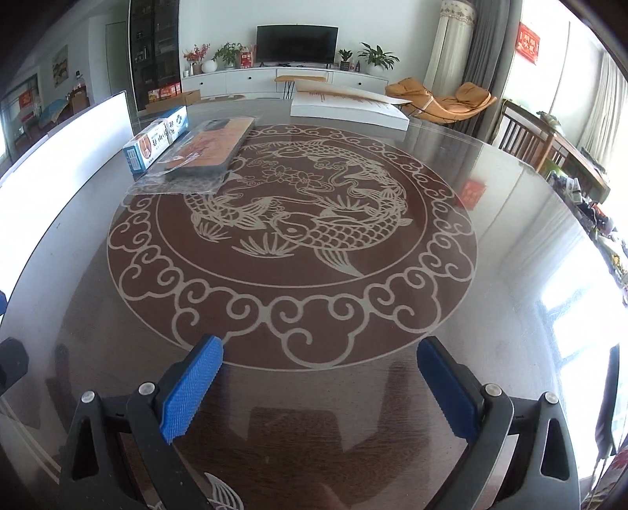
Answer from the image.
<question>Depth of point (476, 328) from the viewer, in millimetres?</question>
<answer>around 135 mm</answer>
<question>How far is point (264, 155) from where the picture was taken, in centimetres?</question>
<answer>around 24.5 cm</answer>
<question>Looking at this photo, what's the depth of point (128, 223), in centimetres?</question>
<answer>around 16.7 cm</answer>
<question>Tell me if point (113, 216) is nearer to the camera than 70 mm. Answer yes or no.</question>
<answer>no</answer>
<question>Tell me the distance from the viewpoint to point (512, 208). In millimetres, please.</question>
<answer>around 250 mm</answer>
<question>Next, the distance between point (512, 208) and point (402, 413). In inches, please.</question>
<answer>around 12.4 in</answer>
